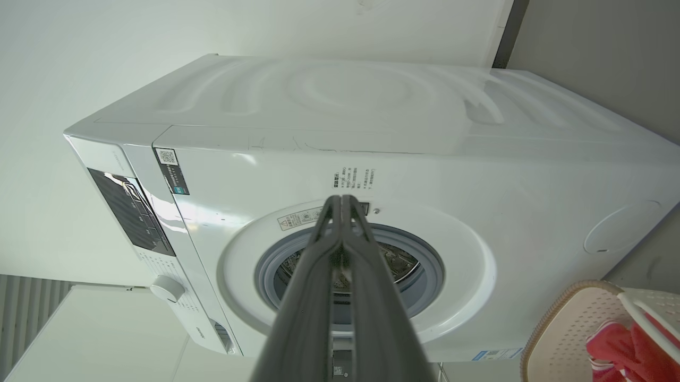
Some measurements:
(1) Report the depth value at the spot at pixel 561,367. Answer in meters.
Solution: approximately 0.467 m
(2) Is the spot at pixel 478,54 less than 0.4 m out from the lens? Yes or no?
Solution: no
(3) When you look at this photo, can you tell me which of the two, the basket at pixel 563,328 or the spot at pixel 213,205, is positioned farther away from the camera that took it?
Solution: the basket at pixel 563,328
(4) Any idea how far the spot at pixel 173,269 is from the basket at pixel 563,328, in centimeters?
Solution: approximately 67.8 cm
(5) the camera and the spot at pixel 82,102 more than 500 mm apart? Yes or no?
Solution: yes
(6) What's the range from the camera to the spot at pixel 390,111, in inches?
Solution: approximately 15.6 in
